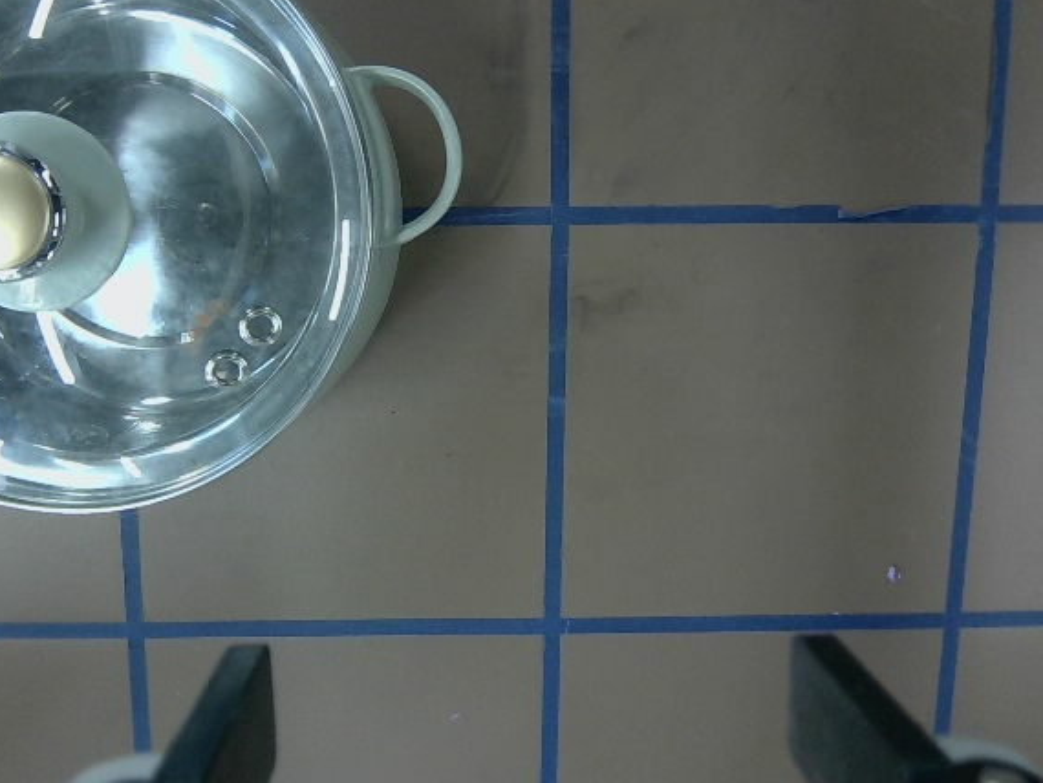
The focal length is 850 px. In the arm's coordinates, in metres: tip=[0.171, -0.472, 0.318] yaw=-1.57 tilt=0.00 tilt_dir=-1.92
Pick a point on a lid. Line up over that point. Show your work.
Lid: pixel (121, 202)
Going straight down, the gripper lands at: (483, 395)
Gap right in the image ≈ -0.129 m
Gap up in the image ≈ 0.098 m
Image right, in the arm's axes = (cos(yaw), sin(yaw)) = (cos(-1.57), sin(-1.57)) = (0.001, -1.000)
Image up, in the arm's axes = (-sin(yaw), cos(yaw)) = (1.000, 0.001)
Move = gap right × image right + gap up × image up = -0.129 × (0.001, -1.000) + 0.098 × (1.000, 0.001) = (0.098, 0.129) m
Target = tip + move = (0.171, -0.472) + (0.098, 0.129) = (0.269, -0.343) m
Length of the move = √(0.098² + 0.129²) = 0.162 m
Lined up to begin with (within 0.02 m)? 0.162 ≥ 0.02, so no
